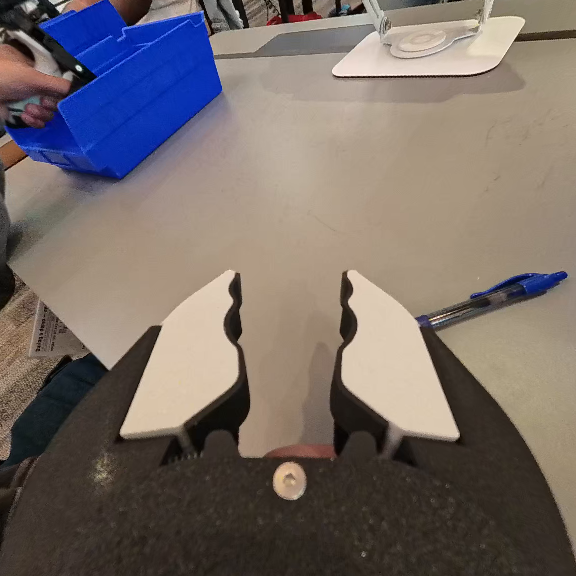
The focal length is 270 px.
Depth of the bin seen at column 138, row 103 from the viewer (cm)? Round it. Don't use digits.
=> thirty-nine centimetres
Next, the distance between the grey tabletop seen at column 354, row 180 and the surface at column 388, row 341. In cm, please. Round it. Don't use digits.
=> twenty-three centimetres
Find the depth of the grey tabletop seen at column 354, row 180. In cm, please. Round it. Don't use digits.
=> twenty-eight centimetres
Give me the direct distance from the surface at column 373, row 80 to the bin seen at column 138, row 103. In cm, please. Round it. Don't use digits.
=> thirty-three centimetres
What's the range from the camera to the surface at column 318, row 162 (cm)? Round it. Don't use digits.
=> thirty-one centimetres
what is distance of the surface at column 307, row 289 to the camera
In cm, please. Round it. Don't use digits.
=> twenty-one centimetres
